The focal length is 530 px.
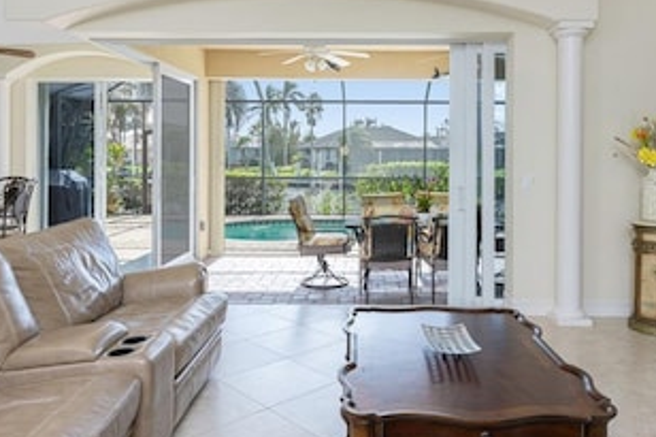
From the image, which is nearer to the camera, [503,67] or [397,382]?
[397,382]

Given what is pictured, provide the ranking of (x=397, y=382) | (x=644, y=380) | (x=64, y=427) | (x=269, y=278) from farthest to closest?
(x=269, y=278)
(x=644, y=380)
(x=397, y=382)
(x=64, y=427)

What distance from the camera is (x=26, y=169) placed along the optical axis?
8408 millimetres

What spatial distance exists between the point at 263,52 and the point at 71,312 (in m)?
5.41

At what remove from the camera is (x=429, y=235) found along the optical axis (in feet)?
18.0

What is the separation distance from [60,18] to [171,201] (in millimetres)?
2430

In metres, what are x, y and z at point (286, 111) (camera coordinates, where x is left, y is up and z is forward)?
(0.72, 2.01, 9.64)

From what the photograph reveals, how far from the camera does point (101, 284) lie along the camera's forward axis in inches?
133

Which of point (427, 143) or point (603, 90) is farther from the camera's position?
point (427, 143)

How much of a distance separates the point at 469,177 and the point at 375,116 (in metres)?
5.12

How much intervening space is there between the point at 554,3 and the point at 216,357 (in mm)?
3592

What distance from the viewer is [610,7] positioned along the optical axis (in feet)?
13.5

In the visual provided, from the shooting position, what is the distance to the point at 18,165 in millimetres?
8353

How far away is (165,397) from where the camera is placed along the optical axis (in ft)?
8.30

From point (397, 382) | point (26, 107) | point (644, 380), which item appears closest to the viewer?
point (397, 382)

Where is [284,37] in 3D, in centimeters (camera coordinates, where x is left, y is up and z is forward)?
(37, 161, 451)

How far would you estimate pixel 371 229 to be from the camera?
16.7 feet

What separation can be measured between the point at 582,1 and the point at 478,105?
1.19 meters

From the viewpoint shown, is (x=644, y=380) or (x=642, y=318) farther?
(x=642, y=318)

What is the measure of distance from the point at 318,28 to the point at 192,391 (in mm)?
2948

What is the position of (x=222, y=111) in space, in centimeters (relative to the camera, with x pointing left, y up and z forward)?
(157, 168, 807)

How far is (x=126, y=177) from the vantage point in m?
9.06

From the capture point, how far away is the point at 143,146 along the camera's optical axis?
8.85 meters
